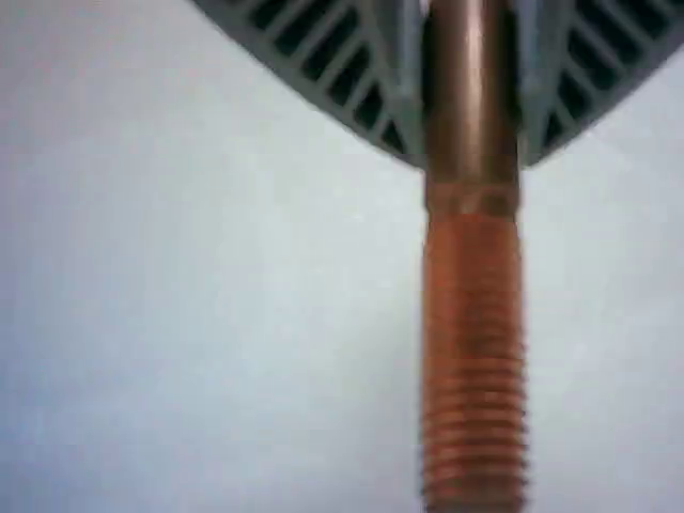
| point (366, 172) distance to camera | 15.0 centimeters. |
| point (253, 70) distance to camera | 13.7 centimeters. |
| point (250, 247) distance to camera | 16.6 centimeters. |
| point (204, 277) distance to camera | 17.2 centimeters. |
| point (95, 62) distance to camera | 13.9 centimeters. |
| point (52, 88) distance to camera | 14.3 centimeters. |
